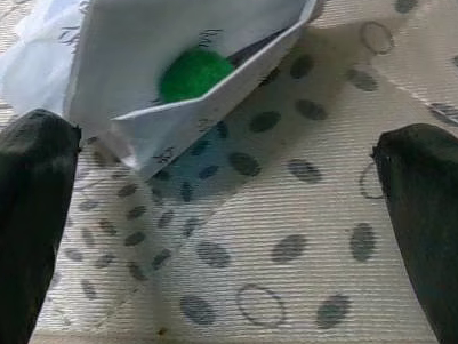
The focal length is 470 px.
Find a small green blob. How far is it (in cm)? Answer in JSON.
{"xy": [194, 72], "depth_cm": 11.7}
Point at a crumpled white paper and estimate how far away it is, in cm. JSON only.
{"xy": [179, 18], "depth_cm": 11.1}
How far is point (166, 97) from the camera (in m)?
0.118
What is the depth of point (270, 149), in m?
0.112
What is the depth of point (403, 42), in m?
0.119
